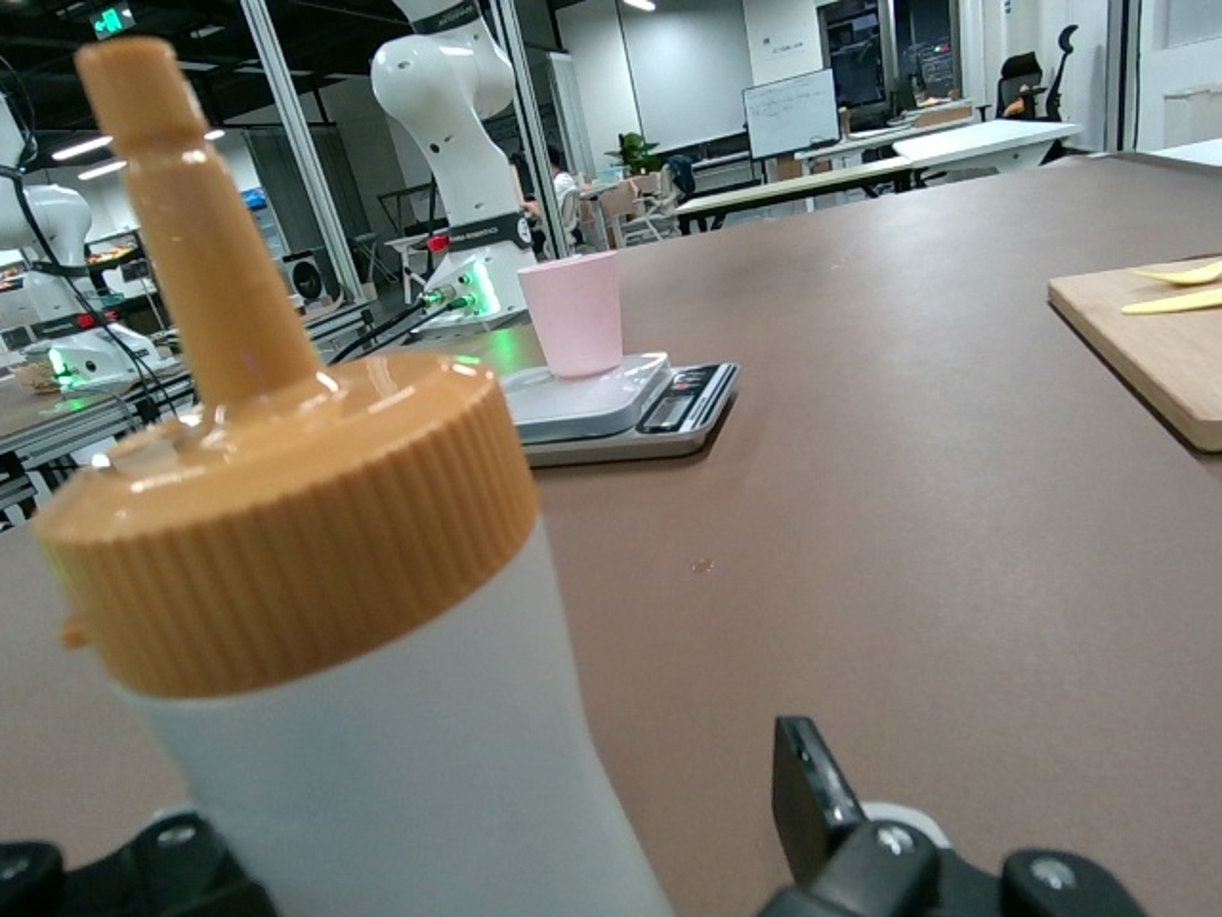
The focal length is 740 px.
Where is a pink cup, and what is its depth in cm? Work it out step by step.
Pixel: (575, 291)
Endpoints: (566, 260), (587, 375)
Size in the image = √((587 − 566)² + (375 − 260)²) = 117 px
Real size ≈ 8.7 cm
Depth = focal length × real size ÷ size in the image = 740 × 8.7 ÷ 117 = 55.0 cm
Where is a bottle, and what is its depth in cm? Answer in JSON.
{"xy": [302, 568], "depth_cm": 6.5}
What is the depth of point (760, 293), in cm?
88.8
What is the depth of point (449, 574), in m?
0.07
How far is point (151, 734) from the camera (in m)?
0.32
